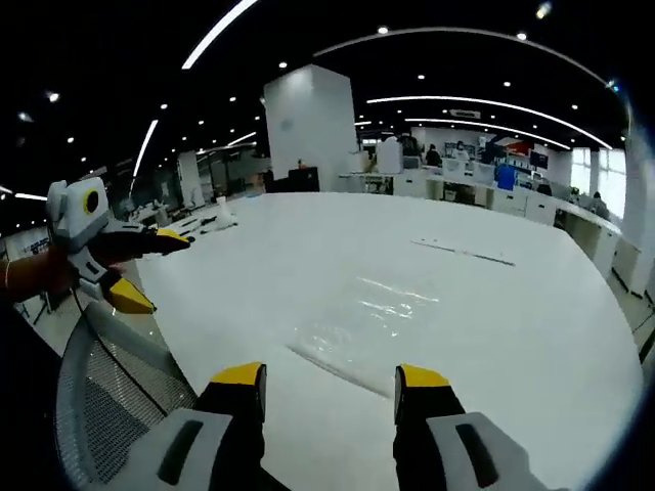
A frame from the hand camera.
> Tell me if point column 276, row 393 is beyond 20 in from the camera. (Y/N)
N.
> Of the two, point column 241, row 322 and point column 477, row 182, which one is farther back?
Point column 477, row 182.
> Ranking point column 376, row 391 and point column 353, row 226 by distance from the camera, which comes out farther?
Point column 353, row 226.
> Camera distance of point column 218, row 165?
Around 199.0 in.
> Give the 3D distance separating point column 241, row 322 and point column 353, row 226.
Around 19.7 in.
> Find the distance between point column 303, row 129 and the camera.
Around 99.0 in.
